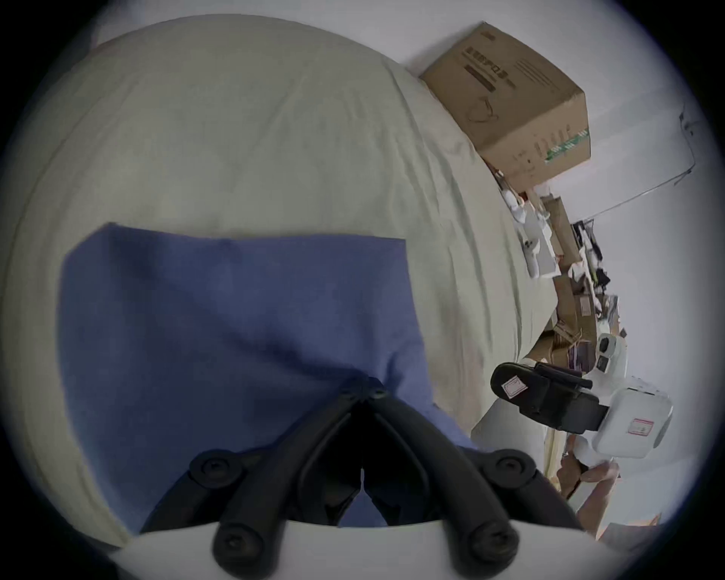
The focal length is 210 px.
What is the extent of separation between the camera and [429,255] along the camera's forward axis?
0.208m

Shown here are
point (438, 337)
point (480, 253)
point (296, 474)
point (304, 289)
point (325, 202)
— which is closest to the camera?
point (296, 474)

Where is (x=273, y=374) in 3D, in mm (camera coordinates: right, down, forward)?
(-51, 47, 110)

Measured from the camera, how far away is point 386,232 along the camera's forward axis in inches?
7.19

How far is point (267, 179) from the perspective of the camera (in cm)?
13.3

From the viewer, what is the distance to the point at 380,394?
0.088 metres

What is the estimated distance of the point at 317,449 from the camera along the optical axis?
0.057 metres

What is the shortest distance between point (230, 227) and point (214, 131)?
0.325 feet

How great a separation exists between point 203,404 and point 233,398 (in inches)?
0.72

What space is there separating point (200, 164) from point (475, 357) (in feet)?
1.015

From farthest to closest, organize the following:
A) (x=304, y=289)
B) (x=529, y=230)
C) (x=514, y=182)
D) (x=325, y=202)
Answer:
(x=514, y=182), (x=529, y=230), (x=325, y=202), (x=304, y=289)

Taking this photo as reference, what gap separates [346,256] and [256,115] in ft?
0.541

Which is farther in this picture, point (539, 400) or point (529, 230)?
point (529, 230)

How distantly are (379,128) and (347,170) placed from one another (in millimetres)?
127

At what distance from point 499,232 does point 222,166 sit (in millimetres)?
464

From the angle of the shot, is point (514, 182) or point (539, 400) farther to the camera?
point (514, 182)

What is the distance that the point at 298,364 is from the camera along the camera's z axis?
4.68 inches

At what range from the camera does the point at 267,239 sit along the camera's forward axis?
120 mm

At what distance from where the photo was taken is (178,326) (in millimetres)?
83

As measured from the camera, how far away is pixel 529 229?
1.851 feet

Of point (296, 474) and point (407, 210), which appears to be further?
point (407, 210)

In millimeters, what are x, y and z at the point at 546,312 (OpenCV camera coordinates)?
(588, 69, 521)

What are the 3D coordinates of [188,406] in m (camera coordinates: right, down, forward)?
(-0.092, 0.061, 0.078)
